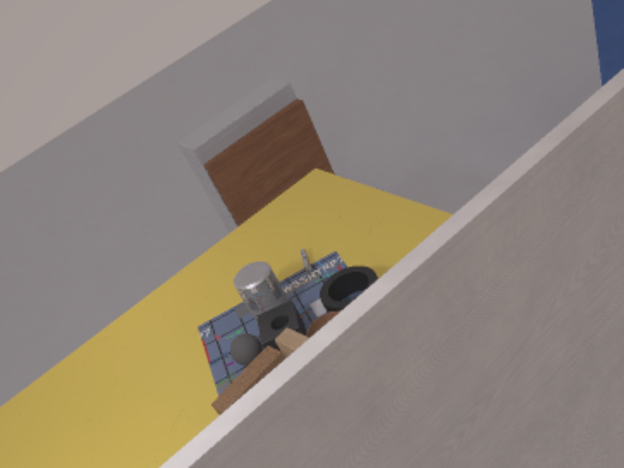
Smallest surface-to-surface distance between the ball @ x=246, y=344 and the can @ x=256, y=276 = 4.4 cm
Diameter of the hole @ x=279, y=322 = 3.5 cm
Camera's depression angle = 32 degrees
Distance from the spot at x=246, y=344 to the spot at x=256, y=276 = 12.5 cm
